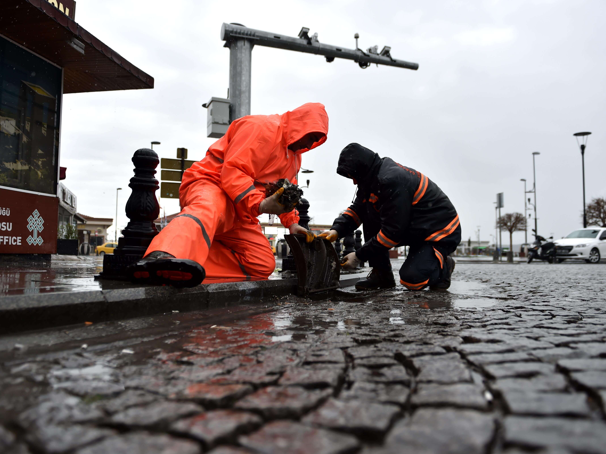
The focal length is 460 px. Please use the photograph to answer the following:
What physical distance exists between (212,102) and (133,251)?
17.1 feet

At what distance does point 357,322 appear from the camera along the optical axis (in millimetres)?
2938

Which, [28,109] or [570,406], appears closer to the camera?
[570,406]

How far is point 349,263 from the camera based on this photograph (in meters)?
5.42

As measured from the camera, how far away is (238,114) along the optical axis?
28.9 feet

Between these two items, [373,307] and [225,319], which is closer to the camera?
[225,319]

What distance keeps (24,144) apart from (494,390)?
8.13m

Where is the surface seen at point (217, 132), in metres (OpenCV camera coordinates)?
(-1.59, -1.77, 8.52)

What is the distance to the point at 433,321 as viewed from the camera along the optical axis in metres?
2.94

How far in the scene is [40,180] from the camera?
768cm

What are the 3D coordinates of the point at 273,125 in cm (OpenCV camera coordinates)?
(-28, -97, 437)

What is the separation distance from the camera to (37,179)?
7.60 metres

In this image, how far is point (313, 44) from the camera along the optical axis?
1082 centimetres

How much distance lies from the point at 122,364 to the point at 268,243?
3.22m

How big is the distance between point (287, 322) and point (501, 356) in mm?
1398

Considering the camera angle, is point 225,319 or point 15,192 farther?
point 15,192

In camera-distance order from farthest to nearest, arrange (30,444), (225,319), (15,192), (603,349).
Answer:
(15,192) > (225,319) > (603,349) > (30,444)

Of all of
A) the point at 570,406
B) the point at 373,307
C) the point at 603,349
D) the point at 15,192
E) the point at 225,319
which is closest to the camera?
the point at 570,406

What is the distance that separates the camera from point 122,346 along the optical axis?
2129 millimetres

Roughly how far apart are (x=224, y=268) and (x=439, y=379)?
314cm

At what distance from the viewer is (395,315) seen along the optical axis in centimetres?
324

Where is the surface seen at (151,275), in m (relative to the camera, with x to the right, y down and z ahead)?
(-1.04, 0.33, 3.13)

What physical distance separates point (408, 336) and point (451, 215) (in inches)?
115
